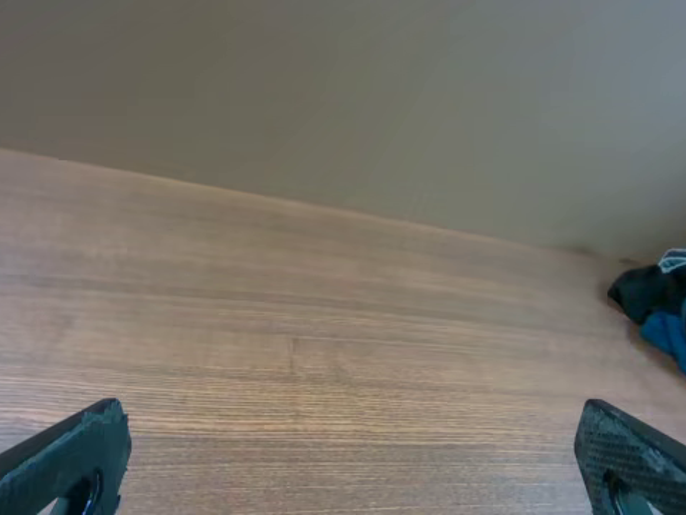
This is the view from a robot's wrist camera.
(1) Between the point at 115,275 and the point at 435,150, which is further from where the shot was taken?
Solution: point at 435,150
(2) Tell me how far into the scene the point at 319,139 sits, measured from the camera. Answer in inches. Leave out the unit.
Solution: 23.1
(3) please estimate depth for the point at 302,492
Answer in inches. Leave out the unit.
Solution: 10.7
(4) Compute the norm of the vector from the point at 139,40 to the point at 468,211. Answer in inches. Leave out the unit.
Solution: 18.5
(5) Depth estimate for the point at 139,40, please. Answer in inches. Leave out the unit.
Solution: 19.8
